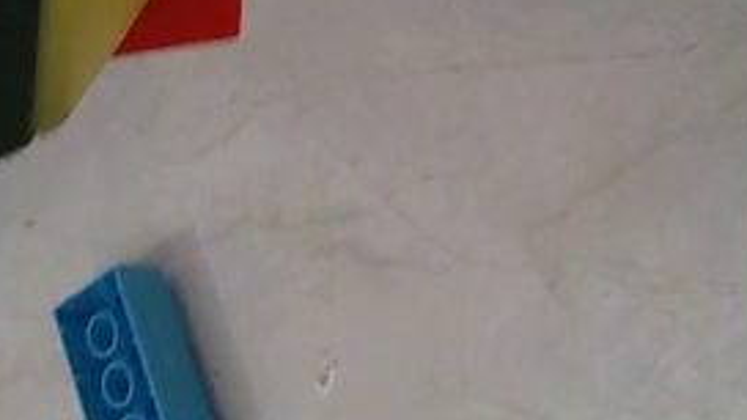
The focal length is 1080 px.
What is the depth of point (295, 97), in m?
0.311
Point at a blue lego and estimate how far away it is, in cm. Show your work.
Position in the image: (138, 382)
Opposite edges: (81, 397), (199, 360)
Size in pixels = √((199 - 81)² + (397 - 360)²) = 124 px
Physical size ≈ 3.7 cm
Depth = focal length × physical size / size in pixels = 1080 × 3.7 / 124 = 32.2 cm
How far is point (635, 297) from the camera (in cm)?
24.7
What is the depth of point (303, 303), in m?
0.304
